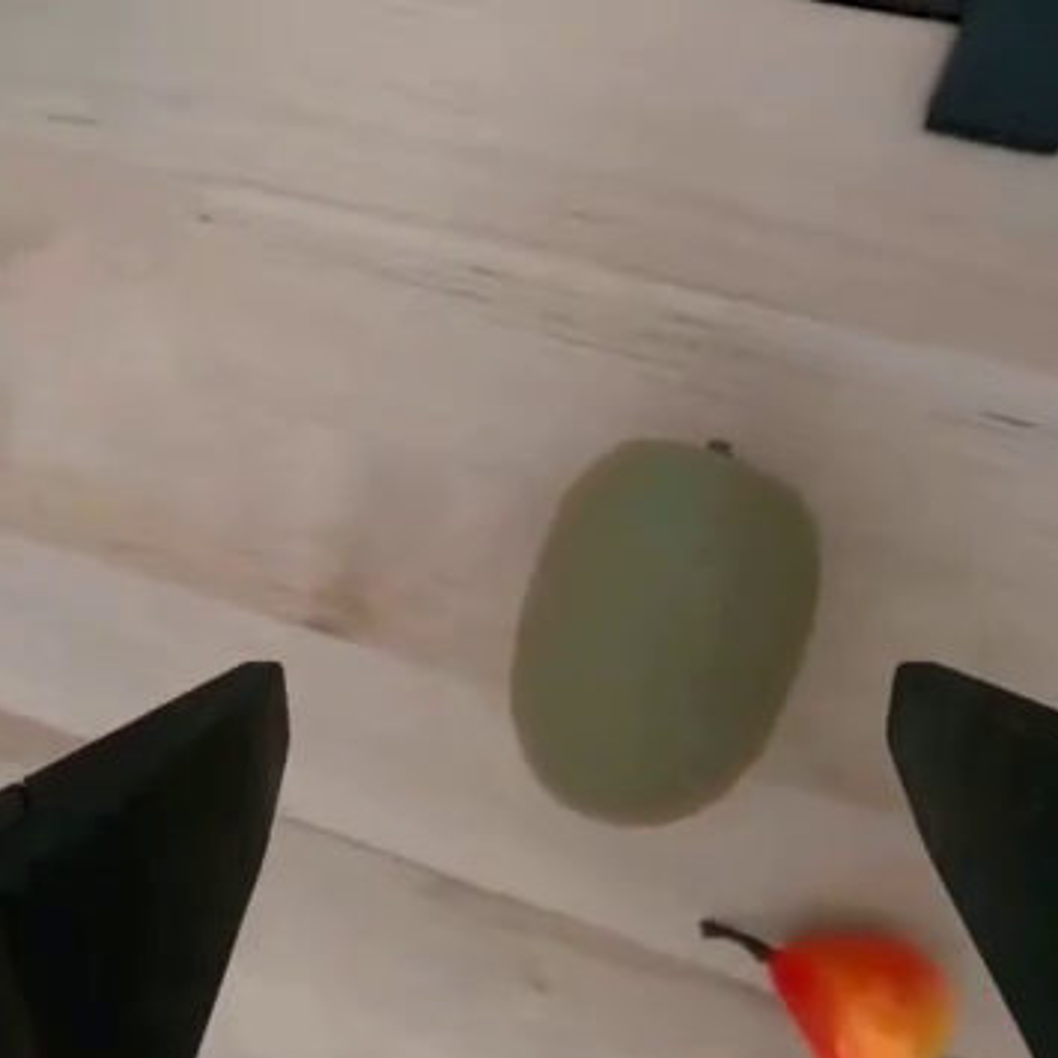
Edge to edge, the fruit located at (663, 636) spans 4.9 centimetres.
